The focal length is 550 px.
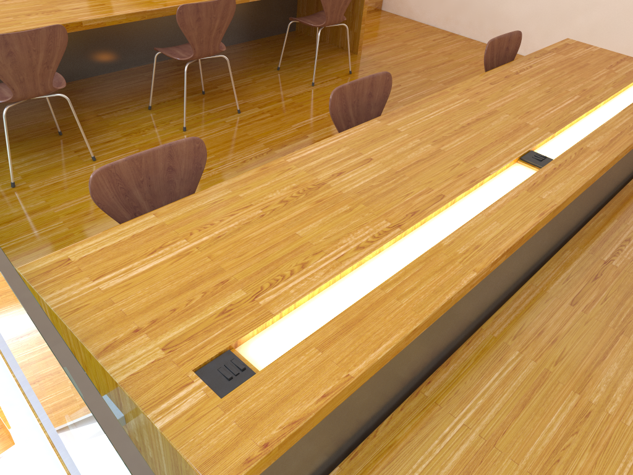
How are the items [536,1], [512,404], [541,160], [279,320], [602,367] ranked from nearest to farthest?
[279,320], [512,404], [602,367], [541,160], [536,1]

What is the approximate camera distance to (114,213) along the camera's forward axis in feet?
5.17

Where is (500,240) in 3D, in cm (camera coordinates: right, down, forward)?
(52, 1, 154)

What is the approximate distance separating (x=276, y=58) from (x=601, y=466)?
366 centimetres

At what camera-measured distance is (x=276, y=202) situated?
1598 millimetres

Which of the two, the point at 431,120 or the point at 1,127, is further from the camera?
the point at 1,127

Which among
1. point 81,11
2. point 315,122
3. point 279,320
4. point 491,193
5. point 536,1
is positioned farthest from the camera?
point 536,1

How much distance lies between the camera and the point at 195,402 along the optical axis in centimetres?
104

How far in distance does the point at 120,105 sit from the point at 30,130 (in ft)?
1.81

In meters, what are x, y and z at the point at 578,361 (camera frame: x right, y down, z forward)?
(0.78, 0.37, 1.62)

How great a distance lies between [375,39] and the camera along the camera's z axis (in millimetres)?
4872

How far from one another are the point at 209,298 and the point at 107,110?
2.47 metres

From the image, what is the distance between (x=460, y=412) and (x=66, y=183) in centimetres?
213

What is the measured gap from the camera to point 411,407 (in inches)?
56.9

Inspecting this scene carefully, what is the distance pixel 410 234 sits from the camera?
5.13 ft

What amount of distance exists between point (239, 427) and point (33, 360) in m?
0.49

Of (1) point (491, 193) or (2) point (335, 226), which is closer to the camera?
(2) point (335, 226)

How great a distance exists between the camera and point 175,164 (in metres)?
1.68

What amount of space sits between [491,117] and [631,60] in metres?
1.36

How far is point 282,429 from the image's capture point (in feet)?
3.30

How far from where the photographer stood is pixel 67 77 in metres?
3.57

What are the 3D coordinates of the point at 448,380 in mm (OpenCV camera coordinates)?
(367, 398, 1526)

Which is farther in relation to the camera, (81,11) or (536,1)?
(536,1)
